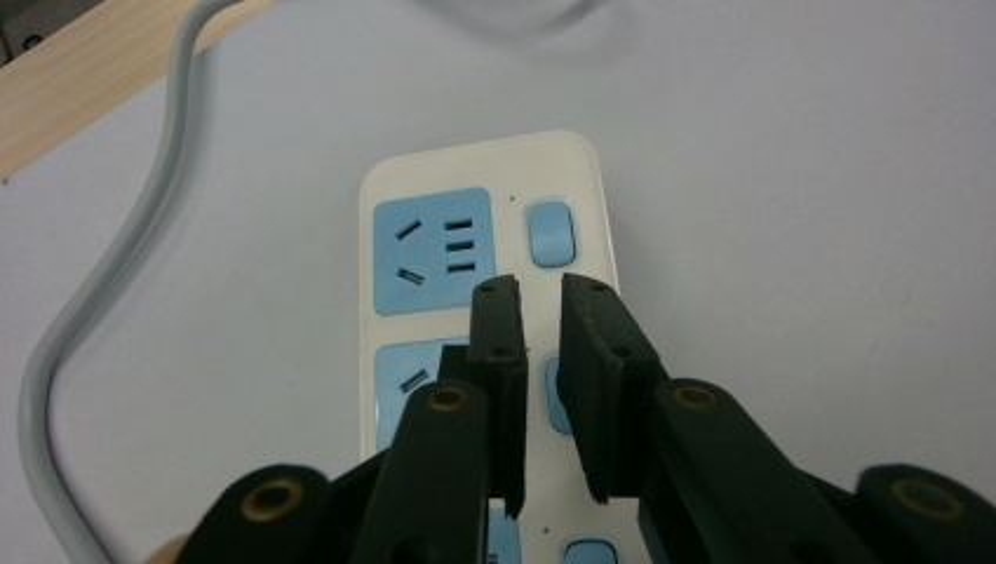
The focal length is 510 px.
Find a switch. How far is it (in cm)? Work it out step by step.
Position in the image: (548, 233)
Edge pixels: (548, 203), (554, 266)
Apparent span = √((554 − 548)² + (266 − 203)²) = 63 px
Actual span ≈ 1.8 cm
Distance = focal length × actual span / apparent span = 510 × 1.8 / 63 = 14.6 cm
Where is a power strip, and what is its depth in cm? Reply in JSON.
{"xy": [440, 325], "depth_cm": 13.5}
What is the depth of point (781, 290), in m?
0.152
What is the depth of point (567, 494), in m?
0.118
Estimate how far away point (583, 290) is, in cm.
9.3
